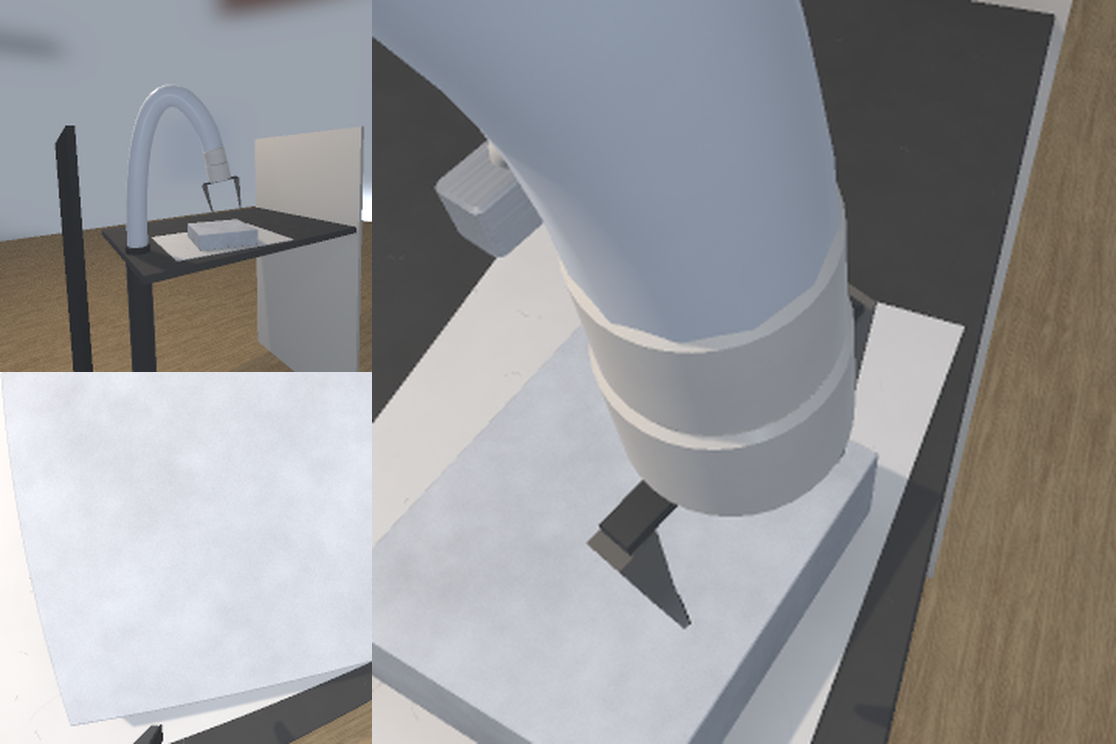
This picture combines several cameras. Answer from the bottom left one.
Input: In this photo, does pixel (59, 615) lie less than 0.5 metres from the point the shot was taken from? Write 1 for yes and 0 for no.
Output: 1
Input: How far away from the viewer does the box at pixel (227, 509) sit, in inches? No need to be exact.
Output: Approx. 9 inches.
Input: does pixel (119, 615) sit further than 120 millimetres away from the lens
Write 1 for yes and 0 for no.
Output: 1
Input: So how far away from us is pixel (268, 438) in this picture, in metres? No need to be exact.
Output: Approx. 0.23 metres.
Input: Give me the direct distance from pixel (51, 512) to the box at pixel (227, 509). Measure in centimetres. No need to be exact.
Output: Approx. 9 centimetres.
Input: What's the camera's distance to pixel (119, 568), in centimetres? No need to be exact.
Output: Approx. 23 centimetres.
